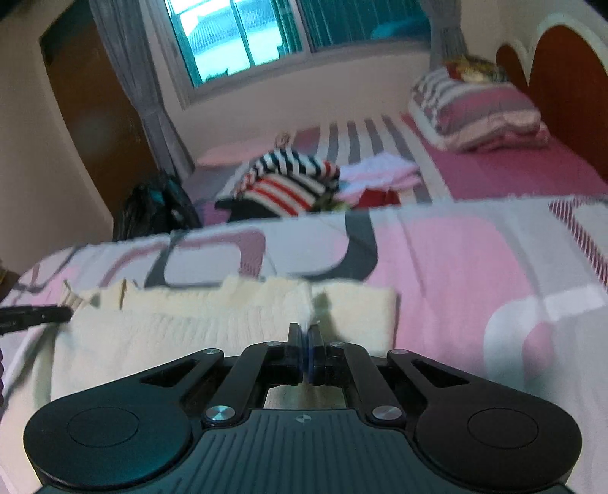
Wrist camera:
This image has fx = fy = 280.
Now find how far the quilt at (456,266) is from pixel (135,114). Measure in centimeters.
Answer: 217.2 centimeters
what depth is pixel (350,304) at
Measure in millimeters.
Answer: 179 millimeters
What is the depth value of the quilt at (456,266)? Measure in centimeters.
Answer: 18.9 centimeters
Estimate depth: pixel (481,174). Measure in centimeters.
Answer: 75.4 centimeters
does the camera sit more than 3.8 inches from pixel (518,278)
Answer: yes
